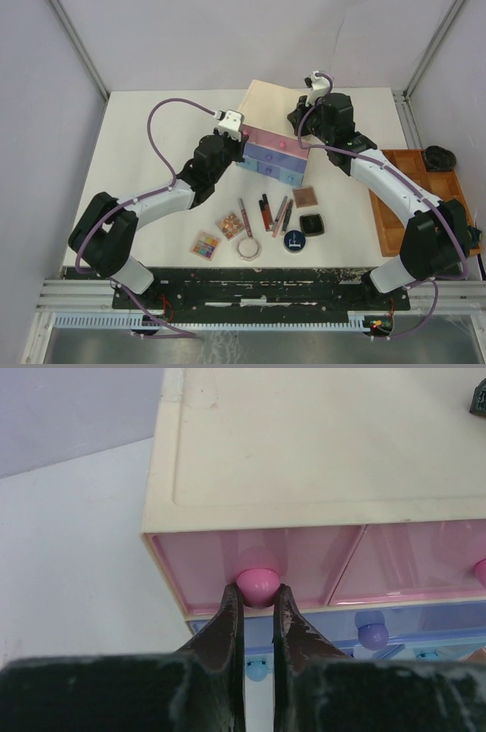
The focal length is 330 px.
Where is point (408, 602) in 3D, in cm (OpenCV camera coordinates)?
(8.0, 2.5, 15.3)

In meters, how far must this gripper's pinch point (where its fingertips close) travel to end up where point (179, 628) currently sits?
0.212

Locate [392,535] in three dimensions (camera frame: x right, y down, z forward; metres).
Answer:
(0.054, -0.005, 0.115)

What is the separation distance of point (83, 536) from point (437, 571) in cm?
38.3

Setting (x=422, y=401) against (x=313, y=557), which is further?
(x=422, y=401)

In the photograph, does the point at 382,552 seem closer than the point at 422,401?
Yes

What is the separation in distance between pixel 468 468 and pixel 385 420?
4.0 cm

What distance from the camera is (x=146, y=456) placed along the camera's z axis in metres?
0.474

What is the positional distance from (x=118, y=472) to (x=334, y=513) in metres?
0.412

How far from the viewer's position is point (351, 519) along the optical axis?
109 millimetres

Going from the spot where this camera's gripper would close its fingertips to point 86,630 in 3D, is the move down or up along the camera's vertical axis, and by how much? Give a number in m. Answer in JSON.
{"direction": "down", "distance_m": 0.062}

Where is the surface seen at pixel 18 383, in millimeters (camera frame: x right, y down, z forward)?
(-250, -186, 383)

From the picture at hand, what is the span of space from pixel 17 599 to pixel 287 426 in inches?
14.07

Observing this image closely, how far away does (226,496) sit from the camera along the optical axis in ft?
0.383

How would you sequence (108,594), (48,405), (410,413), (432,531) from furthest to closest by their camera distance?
(48,405)
(108,594)
(410,413)
(432,531)

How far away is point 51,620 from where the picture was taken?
34.8cm

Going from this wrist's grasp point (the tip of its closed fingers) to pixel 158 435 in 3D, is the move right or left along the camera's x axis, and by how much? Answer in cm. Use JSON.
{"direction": "left", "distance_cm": 4.3}

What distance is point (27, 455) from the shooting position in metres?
0.448

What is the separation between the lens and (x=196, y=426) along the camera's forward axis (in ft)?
0.451

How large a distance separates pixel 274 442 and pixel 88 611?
0.300m

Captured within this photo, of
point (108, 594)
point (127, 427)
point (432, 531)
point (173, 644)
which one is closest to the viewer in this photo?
point (432, 531)

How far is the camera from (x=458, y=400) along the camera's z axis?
5.72 inches

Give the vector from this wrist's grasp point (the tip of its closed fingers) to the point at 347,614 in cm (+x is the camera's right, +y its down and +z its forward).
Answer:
(4.6, 1.5, 2.0)

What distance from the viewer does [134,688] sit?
0.033 metres

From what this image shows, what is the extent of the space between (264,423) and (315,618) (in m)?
0.096

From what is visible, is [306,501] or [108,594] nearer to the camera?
[306,501]

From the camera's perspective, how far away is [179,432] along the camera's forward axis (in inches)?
5.31
